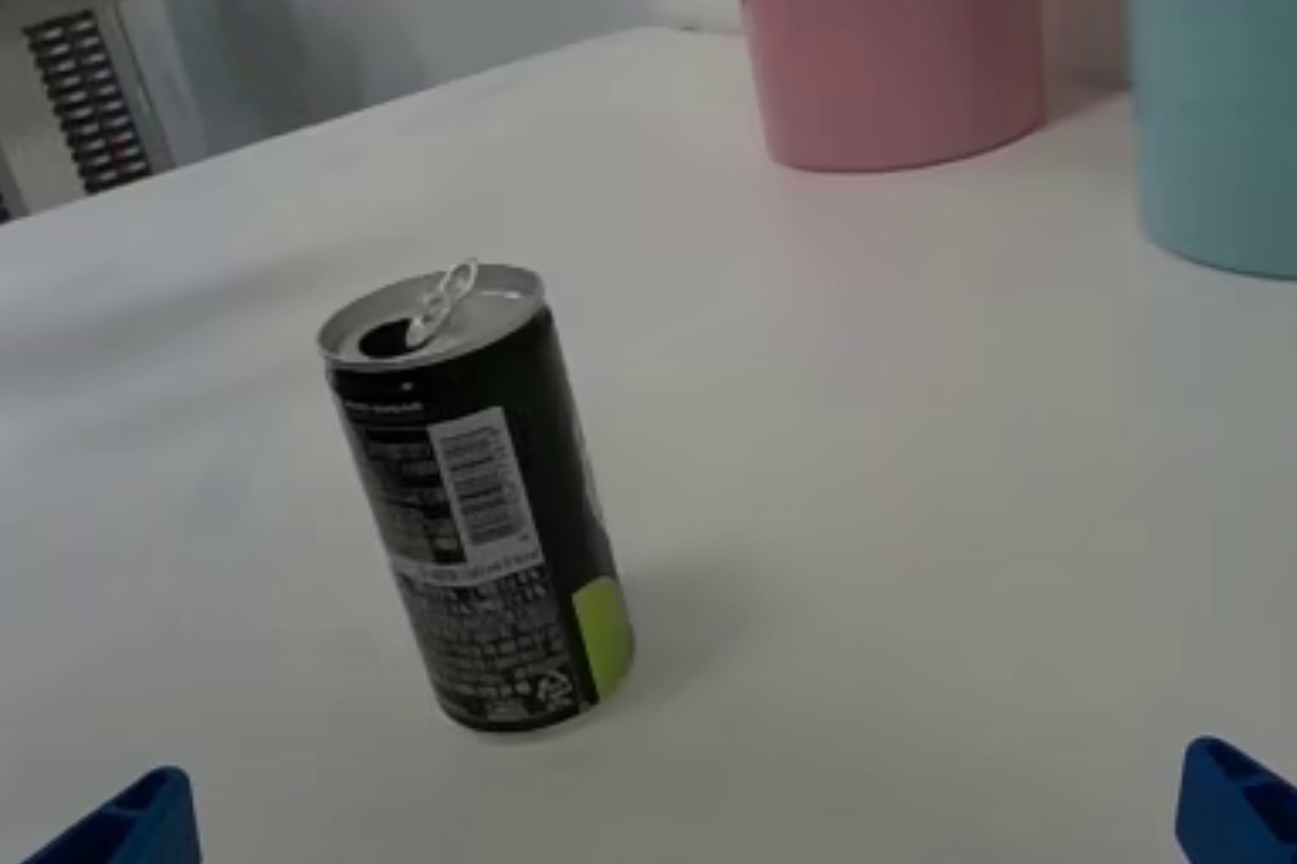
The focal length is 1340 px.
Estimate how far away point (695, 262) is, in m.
0.591
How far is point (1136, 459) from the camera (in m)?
0.383
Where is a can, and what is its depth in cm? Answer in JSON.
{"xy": [458, 418], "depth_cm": 28.3}
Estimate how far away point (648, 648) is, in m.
0.345
